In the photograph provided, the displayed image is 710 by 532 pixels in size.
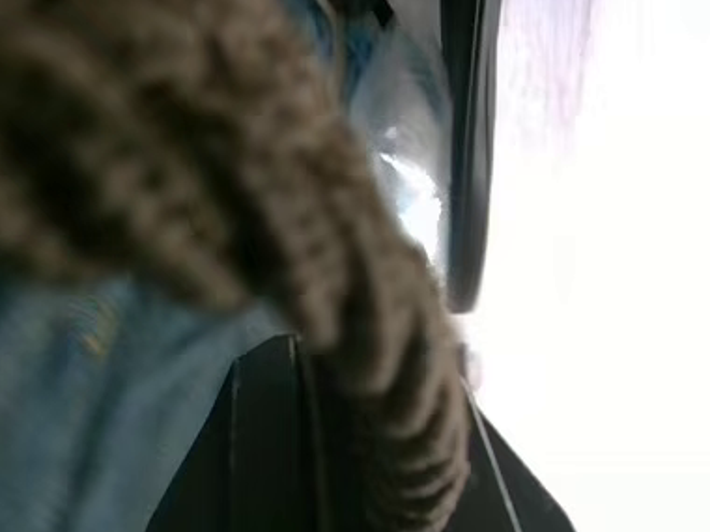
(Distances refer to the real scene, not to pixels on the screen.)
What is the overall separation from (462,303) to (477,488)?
0.530 meters

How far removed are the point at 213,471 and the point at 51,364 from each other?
0.152 m

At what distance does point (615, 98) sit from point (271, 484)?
0.728m

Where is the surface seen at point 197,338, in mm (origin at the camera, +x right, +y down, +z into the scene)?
(-61, 28, 280)

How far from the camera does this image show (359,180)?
0.189ft

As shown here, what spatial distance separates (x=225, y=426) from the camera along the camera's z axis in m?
0.071

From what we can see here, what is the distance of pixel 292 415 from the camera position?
72mm

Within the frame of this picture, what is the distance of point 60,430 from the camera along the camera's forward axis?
202 millimetres

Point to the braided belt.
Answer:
[83, 101]

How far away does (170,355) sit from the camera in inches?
10.29

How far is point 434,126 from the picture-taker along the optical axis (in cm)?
51.3

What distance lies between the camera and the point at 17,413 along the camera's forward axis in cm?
18.7

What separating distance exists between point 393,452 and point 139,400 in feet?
0.661

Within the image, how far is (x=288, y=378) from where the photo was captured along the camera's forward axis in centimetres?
7.6

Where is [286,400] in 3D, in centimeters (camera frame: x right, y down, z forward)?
(-0.7, 1.3, 7.3)
